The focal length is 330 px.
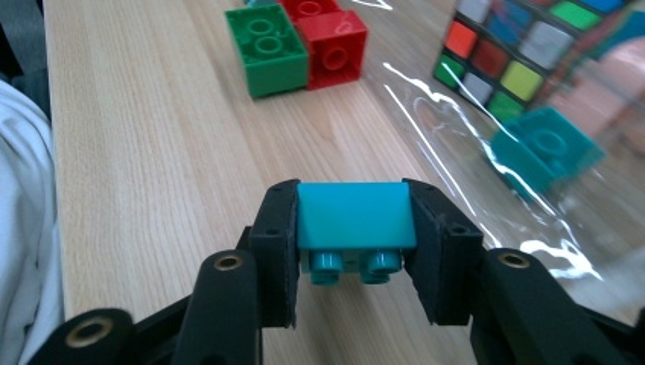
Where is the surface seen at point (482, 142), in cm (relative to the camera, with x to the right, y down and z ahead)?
(8.2, -2.1, 16.9)

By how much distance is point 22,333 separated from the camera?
0.481ft

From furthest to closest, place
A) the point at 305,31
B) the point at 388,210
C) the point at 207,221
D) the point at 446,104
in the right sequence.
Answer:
the point at 446,104, the point at 305,31, the point at 207,221, the point at 388,210

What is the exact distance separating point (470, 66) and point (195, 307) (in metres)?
0.171

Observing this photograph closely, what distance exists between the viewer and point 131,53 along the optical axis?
0.191 m

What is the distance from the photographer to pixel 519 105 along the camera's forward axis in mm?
161

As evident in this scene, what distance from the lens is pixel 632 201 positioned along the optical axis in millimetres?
155

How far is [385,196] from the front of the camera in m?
0.090

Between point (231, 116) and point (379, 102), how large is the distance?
0.258ft

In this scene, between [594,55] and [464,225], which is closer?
[464,225]

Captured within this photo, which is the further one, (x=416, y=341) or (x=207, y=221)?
(x=207, y=221)

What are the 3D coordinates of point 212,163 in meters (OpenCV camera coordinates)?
(-0.051, -0.009, 0.154)

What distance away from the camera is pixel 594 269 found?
5.35 inches

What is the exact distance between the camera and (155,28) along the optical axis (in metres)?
0.205

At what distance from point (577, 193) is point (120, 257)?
203mm

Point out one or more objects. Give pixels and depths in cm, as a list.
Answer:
- teal brick (356, 216): 8.7 cm

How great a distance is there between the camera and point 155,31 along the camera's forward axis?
203 mm

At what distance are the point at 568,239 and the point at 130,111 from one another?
215mm
